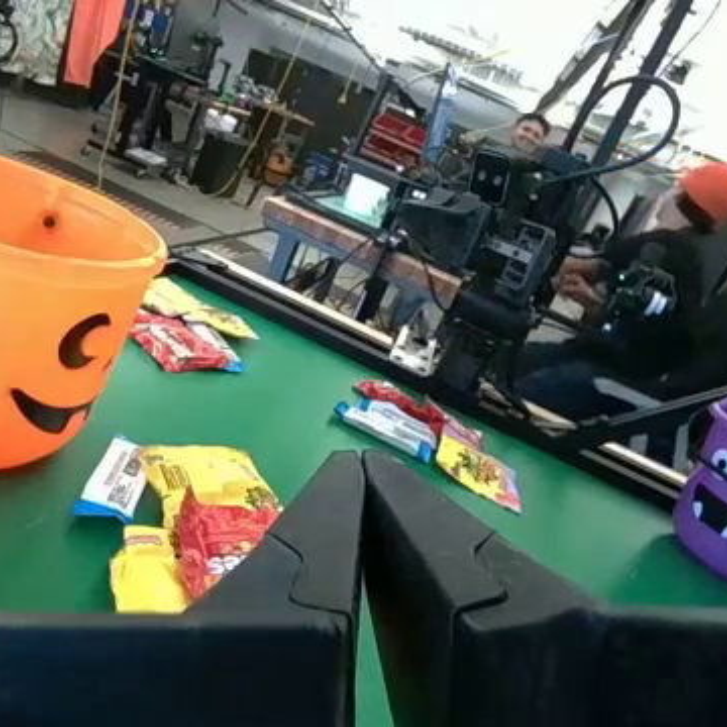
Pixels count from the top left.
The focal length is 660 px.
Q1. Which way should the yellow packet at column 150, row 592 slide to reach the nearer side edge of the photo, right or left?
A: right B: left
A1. B

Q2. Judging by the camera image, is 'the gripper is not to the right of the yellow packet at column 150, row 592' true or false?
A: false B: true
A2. A

